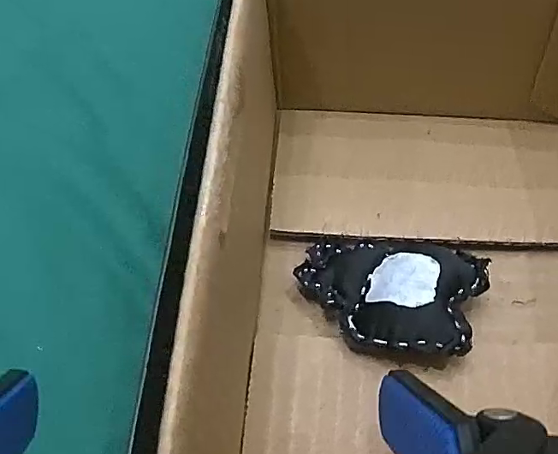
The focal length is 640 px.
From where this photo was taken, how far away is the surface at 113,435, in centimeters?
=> Roughly 22.6 cm from the viewpoint.
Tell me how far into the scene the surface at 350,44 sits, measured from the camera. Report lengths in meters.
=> The surface at 350,44 sits about 0.252 m away.
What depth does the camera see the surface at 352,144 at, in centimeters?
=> 27.2 cm.
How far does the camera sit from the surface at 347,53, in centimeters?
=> Roughly 25.6 cm from the viewpoint.
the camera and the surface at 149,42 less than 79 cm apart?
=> yes
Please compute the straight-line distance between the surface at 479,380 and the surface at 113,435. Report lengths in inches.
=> Close to 5.3 in.
